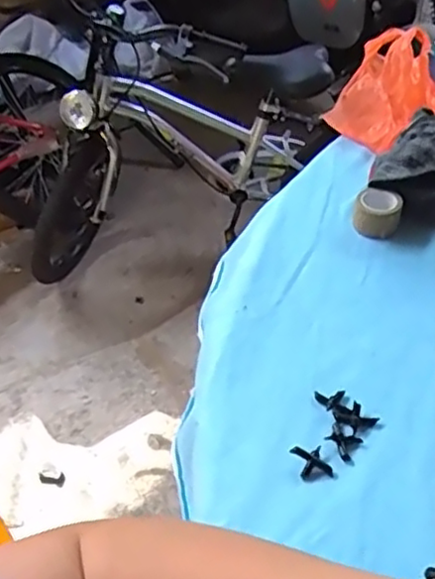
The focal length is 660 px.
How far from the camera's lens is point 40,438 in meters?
1.44

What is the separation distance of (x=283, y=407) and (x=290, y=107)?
121.8 centimetres

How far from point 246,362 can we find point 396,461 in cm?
12.1

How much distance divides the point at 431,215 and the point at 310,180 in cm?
12.1

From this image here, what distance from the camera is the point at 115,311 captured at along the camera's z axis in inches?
67.88

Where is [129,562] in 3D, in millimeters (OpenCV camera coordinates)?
(-41, 126, 301)

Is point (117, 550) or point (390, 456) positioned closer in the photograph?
point (117, 550)

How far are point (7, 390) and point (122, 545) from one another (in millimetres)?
1309

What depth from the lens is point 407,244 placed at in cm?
53.6

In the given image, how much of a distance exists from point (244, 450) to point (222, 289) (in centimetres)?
15.9

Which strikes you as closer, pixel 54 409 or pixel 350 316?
pixel 350 316

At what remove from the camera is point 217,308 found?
505mm

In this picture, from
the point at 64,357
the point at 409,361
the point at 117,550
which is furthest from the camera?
the point at 64,357

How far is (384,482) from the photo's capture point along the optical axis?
0.38 metres

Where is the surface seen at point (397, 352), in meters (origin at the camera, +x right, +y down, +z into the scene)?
(0.124, 0.043, 0.449)

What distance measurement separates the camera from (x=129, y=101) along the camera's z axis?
1514mm

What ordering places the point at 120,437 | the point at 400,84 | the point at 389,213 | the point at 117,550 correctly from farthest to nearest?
the point at 120,437
the point at 400,84
the point at 389,213
the point at 117,550

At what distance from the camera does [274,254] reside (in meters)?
0.53

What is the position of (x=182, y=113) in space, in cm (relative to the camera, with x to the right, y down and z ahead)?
(-8.1, -41.2, 157.2)

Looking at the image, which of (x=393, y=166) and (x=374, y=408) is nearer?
(x=374, y=408)

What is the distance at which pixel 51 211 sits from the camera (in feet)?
5.08

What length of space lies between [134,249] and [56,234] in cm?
22.1

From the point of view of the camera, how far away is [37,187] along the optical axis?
2059mm
